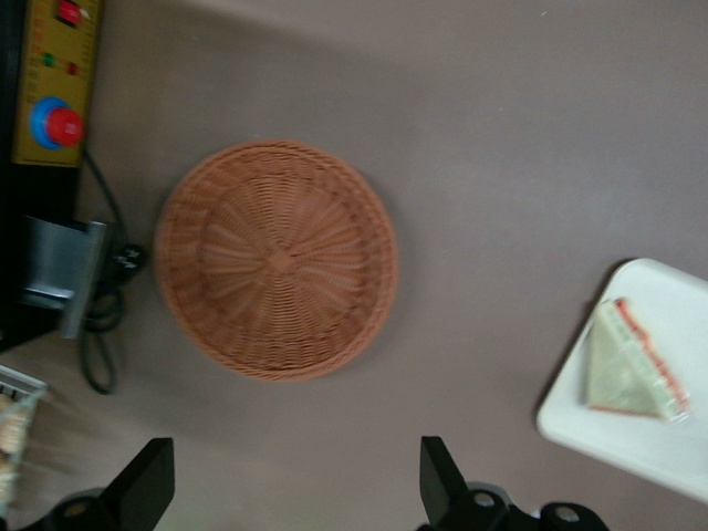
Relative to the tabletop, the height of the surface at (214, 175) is 4 cm.
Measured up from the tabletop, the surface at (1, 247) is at 12 cm.
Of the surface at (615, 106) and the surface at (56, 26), the surface at (56, 26) is higher.
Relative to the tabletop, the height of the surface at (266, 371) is 5 cm.
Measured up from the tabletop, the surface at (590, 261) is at 0 cm.
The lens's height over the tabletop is 55 cm.
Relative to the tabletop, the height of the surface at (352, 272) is 2 cm.
